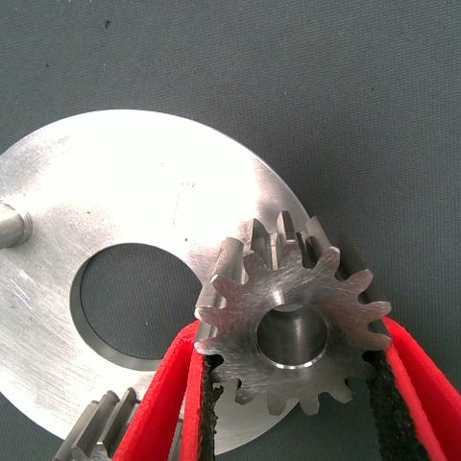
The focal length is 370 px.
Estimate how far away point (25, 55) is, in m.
0.12
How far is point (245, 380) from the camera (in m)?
0.08
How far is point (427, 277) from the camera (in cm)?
13.3
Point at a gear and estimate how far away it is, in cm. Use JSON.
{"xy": [292, 333], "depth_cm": 8.3}
